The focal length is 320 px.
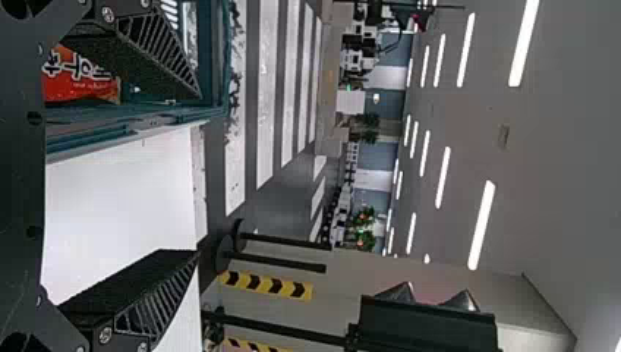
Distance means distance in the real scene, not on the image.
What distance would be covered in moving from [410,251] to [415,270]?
19.661 feet

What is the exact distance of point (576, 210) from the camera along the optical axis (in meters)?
2.370

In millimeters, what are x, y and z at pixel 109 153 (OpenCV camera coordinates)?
(-287, -30, 449)

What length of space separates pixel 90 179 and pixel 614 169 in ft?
9.228

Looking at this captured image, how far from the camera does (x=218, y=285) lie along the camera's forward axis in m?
2.683

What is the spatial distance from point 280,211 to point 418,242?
4.716 meters

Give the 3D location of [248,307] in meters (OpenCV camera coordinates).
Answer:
(-0.528, 1.124, 2.680)

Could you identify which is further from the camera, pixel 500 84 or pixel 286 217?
pixel 286 217

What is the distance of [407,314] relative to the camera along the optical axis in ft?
5.670

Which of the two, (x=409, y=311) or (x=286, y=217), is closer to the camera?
(x=409, y=311)

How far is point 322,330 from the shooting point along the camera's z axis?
8.450ft

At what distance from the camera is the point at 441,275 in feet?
9.589

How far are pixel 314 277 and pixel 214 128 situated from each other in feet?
4.950

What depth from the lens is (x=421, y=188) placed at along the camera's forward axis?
327.55 inches

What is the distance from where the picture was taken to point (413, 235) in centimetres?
850.3

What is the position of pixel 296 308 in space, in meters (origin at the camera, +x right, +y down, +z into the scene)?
(-0.115, 1.097, 2.590)

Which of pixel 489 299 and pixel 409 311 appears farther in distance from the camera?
pixel 489 299

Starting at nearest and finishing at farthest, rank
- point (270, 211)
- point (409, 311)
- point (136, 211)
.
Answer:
point (136, 211) → point (409, 311) → point (270, 211)

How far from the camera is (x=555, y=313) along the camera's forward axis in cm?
245.9

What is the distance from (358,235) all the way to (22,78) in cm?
1093.1

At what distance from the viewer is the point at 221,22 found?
1.353ft

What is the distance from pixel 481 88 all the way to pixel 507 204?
6.915 ft

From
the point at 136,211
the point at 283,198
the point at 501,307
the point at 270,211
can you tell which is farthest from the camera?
the point at 283,198
